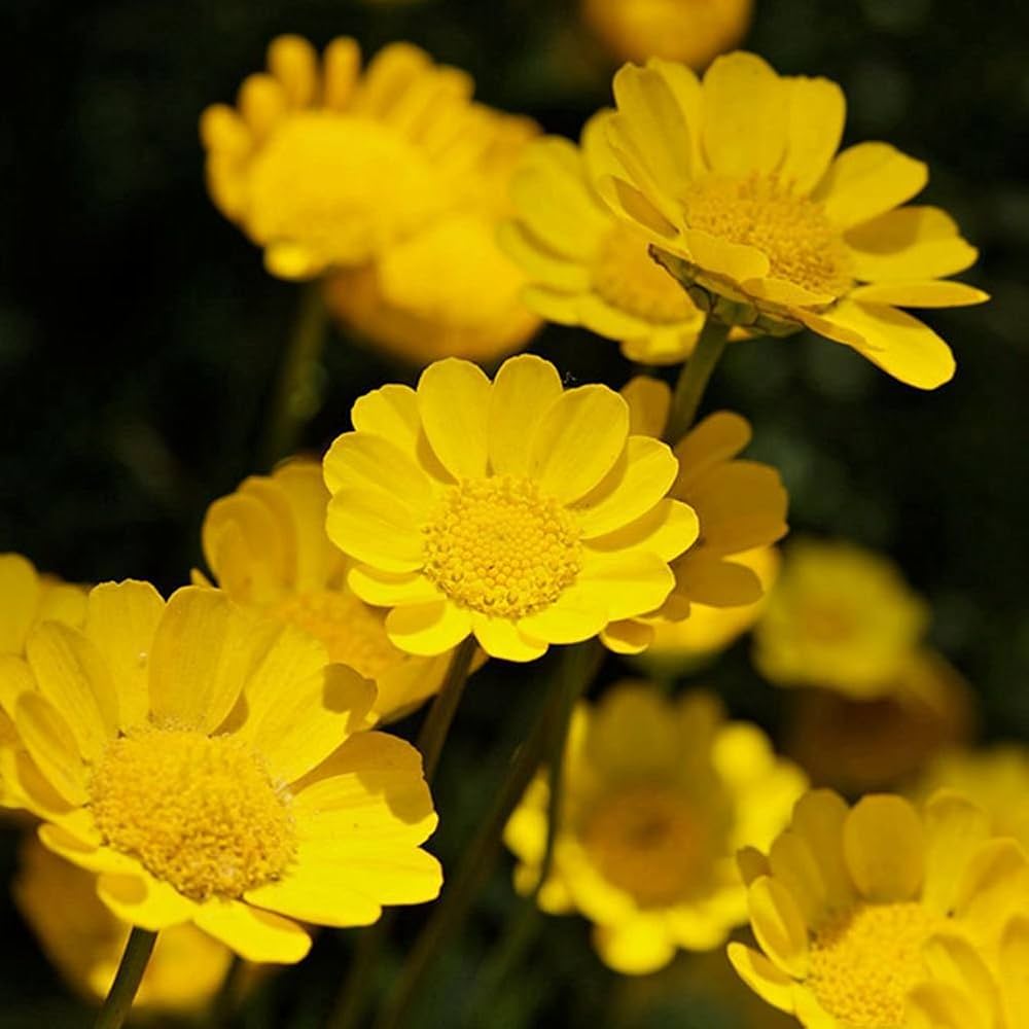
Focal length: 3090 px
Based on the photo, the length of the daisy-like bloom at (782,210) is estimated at 0.036 m.
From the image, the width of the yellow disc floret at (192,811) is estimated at 0.016 m.
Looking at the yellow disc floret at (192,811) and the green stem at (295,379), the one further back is the green stem.
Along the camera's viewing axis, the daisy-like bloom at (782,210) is 0.259 m out.
